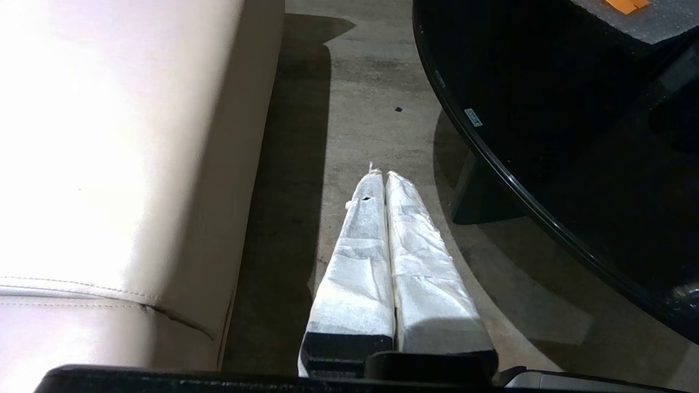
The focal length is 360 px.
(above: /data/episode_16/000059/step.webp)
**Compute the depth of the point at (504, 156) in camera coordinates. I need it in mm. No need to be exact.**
357mm

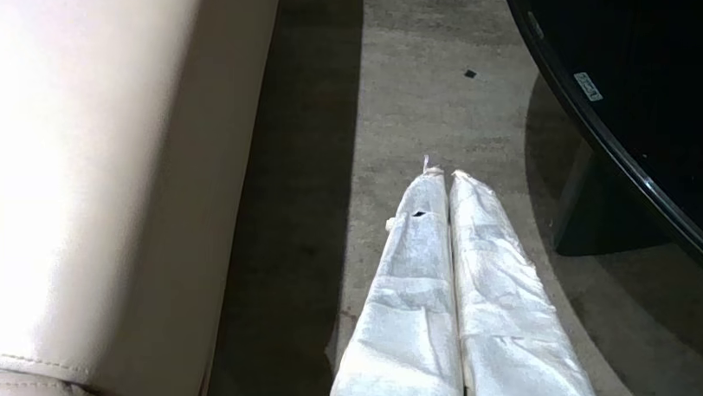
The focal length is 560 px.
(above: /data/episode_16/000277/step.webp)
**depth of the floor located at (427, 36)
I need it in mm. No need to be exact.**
1010mm

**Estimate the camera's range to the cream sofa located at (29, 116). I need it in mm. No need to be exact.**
355mm

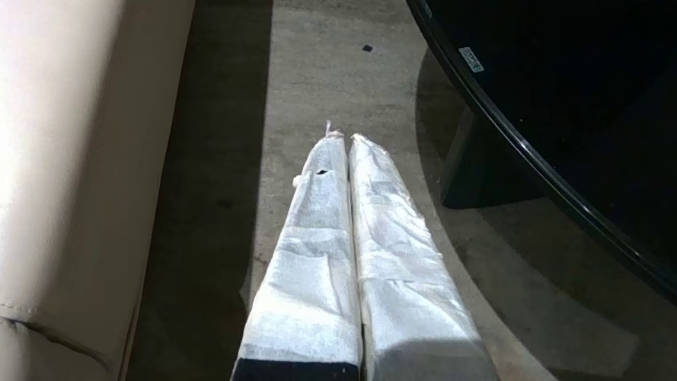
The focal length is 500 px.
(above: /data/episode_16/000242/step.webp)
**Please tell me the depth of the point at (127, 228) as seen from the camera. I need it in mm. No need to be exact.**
447mm

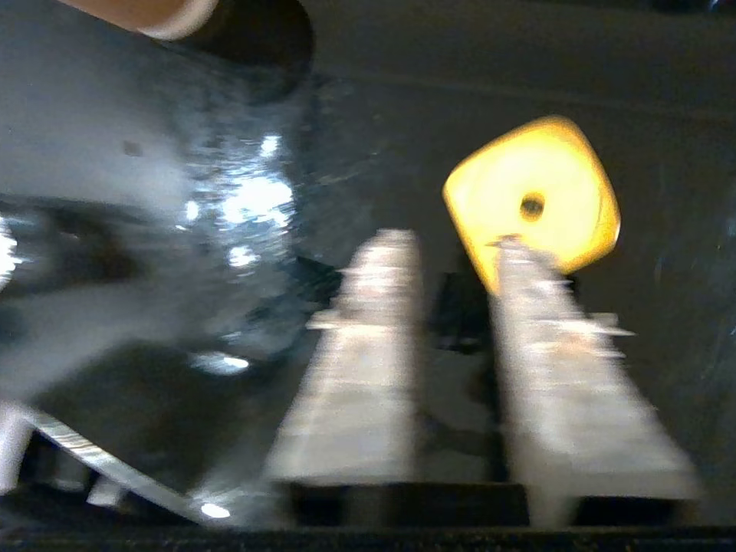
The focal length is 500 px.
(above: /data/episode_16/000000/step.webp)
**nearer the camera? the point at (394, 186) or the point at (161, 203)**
The point at (394, 186)

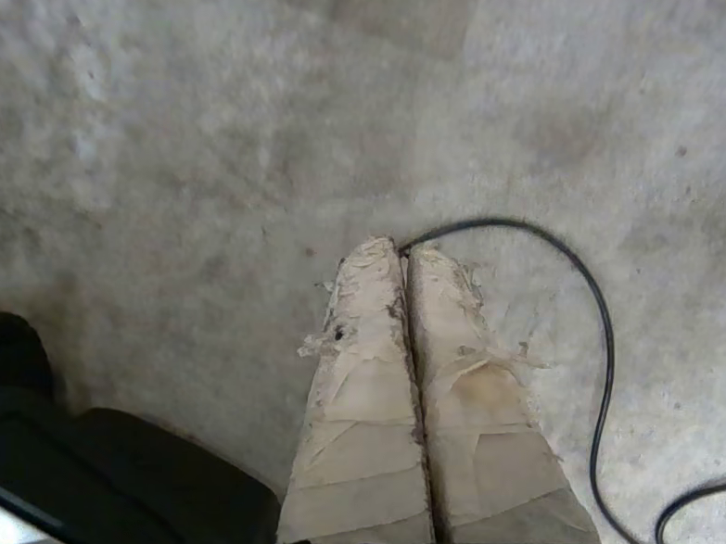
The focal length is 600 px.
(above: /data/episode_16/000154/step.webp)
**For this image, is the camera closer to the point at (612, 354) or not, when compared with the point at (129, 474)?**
No

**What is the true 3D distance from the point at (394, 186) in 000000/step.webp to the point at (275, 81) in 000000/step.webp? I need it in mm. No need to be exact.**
81mm

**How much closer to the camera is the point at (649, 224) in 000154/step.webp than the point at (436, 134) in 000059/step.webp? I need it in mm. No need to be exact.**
453mm

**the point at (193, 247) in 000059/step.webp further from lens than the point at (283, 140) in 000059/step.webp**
No

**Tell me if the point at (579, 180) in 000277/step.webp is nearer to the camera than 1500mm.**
Yes

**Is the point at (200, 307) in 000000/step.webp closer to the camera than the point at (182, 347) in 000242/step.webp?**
Yes

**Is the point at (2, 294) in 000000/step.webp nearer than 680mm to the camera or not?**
Yes

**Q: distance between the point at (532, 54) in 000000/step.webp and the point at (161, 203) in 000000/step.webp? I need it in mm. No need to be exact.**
201mm

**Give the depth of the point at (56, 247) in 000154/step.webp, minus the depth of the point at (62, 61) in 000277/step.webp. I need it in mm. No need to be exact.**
117mm

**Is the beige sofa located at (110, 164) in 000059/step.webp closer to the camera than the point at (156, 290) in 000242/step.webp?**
Yes

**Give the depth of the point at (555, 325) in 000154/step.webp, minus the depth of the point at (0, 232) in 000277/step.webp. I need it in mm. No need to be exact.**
177mm

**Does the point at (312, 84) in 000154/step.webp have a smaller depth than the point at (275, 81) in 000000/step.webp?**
No

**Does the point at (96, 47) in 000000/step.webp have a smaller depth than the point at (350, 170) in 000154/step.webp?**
Yes

